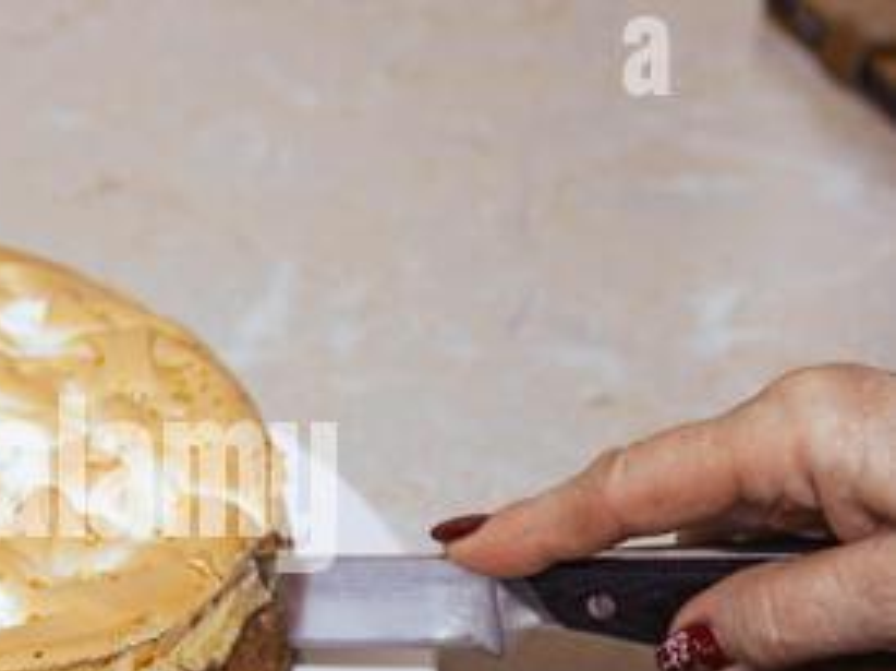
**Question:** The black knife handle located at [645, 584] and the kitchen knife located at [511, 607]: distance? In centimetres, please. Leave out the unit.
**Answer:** 4.1

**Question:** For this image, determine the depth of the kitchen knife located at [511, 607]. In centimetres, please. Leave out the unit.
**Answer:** 90.5

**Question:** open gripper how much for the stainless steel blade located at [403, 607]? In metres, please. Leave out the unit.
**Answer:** 0.025

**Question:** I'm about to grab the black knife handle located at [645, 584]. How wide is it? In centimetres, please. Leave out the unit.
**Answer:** 2.7

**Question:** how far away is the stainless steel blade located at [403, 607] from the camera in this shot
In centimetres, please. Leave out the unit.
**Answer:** 90.7

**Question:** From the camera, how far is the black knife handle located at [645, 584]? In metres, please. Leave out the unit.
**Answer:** 0.883

